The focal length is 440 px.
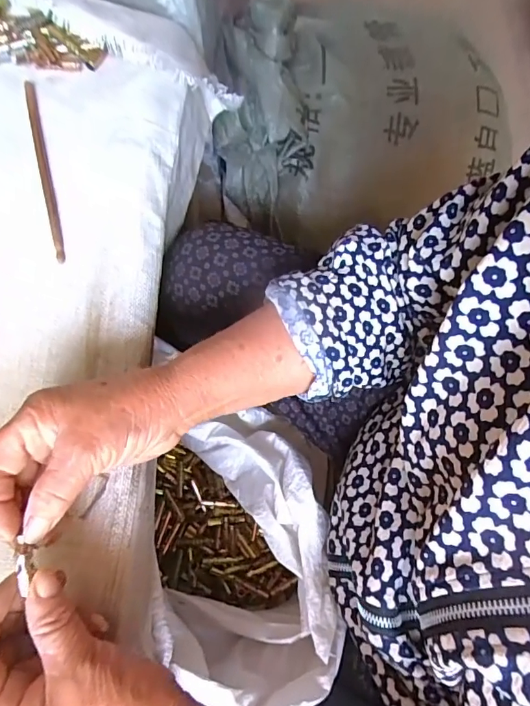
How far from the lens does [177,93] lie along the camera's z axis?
41.0 cm

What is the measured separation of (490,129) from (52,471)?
784mm

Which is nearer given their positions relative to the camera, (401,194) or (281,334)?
(281,334)

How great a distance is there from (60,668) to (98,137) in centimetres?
38.0

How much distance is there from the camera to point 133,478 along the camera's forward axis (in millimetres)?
312

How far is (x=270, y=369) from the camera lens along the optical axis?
0.989 ft

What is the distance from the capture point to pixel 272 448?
0.431m

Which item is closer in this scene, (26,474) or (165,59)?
(26,474)

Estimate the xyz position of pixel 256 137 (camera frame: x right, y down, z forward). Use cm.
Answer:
(-1.1, -30.7, 63.1)

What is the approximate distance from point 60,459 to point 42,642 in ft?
0.302

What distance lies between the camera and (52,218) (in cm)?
36.7

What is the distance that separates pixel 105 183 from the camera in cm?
36.8

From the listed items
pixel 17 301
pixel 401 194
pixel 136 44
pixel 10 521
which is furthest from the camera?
pixel 401 194

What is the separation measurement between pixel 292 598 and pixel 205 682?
16.3 centimetres

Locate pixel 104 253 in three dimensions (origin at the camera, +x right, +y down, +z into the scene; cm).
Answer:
(-12.6, -7.9, 35.4)

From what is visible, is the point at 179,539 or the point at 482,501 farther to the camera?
the point at 179,539

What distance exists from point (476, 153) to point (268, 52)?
1.163ft

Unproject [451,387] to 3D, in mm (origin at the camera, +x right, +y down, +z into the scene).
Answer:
(110, 20, 253)

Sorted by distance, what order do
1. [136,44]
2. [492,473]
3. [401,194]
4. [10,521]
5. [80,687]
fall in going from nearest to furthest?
[492,473]
[80,687]
[10,521]
[136,44]
[401,194]

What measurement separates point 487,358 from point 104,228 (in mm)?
298

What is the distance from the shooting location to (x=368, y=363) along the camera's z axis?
0.324 meters

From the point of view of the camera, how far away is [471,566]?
0.685 feet

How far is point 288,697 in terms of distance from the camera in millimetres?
348
